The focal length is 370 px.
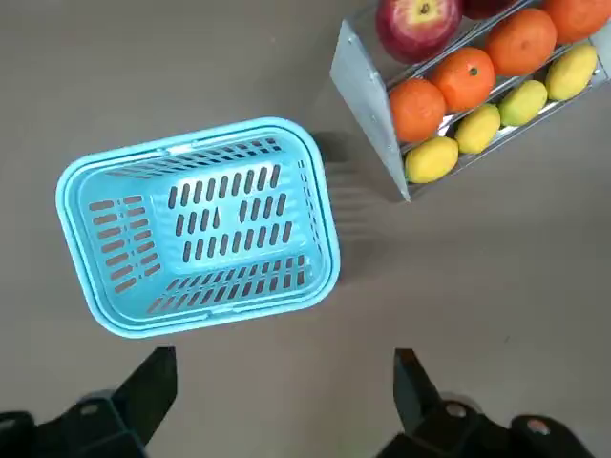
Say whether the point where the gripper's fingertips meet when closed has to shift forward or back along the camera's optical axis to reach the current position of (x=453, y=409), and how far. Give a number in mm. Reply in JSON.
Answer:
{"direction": "back", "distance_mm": 61}

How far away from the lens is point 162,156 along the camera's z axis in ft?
1.460

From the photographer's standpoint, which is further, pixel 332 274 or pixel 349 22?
pixel 332 274

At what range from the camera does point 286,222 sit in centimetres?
62.0

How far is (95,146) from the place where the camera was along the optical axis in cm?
60.3

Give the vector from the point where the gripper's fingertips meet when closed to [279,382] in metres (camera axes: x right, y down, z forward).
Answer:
(-0.043, 0.219, 0.517)

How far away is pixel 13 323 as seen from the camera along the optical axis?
65.7 centimetres

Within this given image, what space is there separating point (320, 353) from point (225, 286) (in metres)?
0.233

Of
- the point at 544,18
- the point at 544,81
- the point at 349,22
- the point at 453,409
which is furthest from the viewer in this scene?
the point at 544,81

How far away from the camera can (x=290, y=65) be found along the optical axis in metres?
0.579

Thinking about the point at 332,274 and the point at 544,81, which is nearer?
the point at 332,274

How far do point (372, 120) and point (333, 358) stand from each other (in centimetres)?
41.4

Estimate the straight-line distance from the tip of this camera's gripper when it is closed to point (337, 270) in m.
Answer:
0.301

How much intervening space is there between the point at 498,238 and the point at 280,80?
0.446m

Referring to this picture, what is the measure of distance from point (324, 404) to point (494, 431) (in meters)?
0.640

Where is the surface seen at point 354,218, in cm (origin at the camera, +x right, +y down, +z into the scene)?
(7.9, -2.6, 62.1)

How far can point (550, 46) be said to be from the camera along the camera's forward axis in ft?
1.400

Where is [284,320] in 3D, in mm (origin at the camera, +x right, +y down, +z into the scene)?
(-39, 151, 652)

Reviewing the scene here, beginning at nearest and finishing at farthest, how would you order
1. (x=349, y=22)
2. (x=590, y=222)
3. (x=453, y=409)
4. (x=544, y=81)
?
1. (x=453, y=409)
2. (x=349, y=22)
3. (x=544, y=81)
4. (x=590, y=222)

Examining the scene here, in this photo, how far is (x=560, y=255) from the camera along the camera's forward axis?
0.629 metres

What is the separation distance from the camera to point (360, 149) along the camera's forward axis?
601mm

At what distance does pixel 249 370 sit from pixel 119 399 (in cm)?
59.9

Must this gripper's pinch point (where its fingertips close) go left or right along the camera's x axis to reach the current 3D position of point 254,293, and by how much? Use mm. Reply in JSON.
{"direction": "left", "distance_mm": 62}

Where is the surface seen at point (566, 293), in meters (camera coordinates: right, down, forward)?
(0.453, 0.103, 0.640)

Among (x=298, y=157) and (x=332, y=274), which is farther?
(x=298, y=157)

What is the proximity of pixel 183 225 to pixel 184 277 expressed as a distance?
0.087m

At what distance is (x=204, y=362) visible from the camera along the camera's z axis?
2.190 feet
